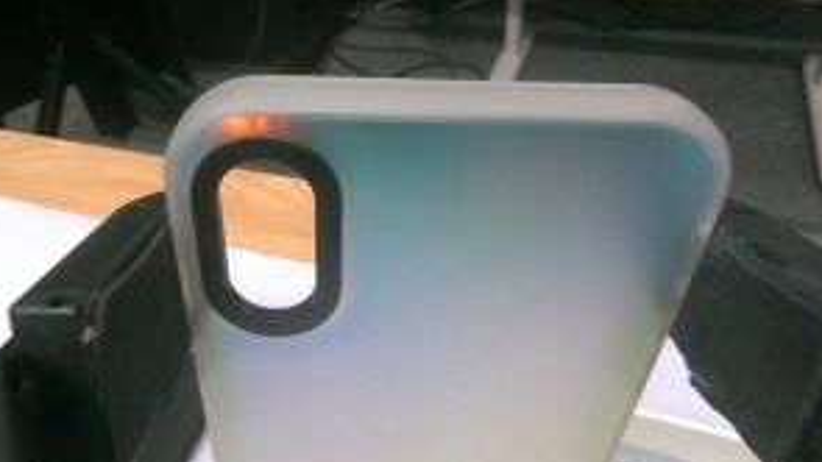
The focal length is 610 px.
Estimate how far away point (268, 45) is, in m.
1.612
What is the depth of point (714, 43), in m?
1.651
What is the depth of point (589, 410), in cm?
9.3
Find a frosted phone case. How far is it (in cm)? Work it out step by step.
Pixel: (447, 318)
Edges: (185, 300), (681, 300)
Apparent size = 681 - 185 = 496 px
Physical size ≈ 6.8 cm
Distance = focal length · physical size / apparent size = 610 · 6.8 / 496 = 8.4 cm
